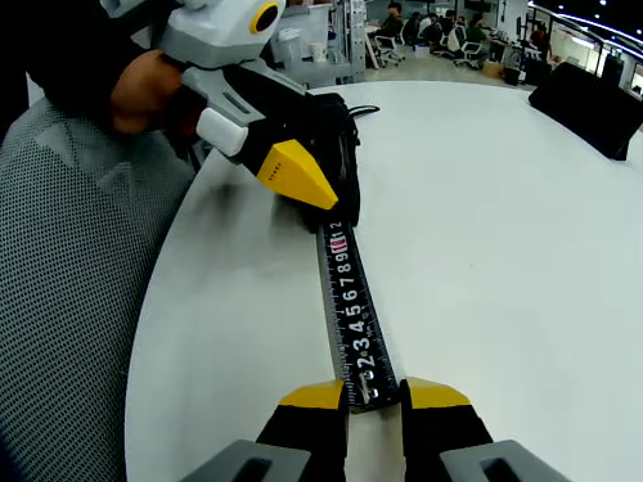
Comparing how far point column 443, row 72 and point column 463, row 185 are from the camera, the nearer is point column 463, row 185.
The camera depth at point column 412, row 296 is 6.0 inches.
Along the camera's viewing axis, point column 367, row 201 is 8.5 inches out.
Point column 428, row 243 is at a depth of 6.9 inches.
Point column 485, row 310 appears at a camera distance of 5.3 inches.
The distance between the camera and point column 588, row 184 comes out to 7.8 inches.
The 3D distance between point column 463, row 185 and point column 485, row 310 comes to 5.0 inches.
